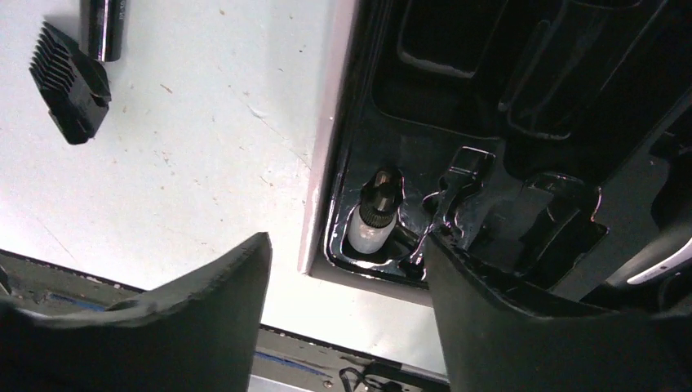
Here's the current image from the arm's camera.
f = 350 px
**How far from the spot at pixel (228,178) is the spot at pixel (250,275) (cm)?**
Around 14.2cm.

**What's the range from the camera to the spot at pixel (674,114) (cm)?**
Around 11.8cm.

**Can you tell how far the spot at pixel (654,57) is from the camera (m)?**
Around 0.124m.

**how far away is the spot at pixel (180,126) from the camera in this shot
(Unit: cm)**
Around 21.8cm.

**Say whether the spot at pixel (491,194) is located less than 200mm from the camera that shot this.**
Yes.

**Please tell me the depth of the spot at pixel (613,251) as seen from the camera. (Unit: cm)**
Around 15.8cm.

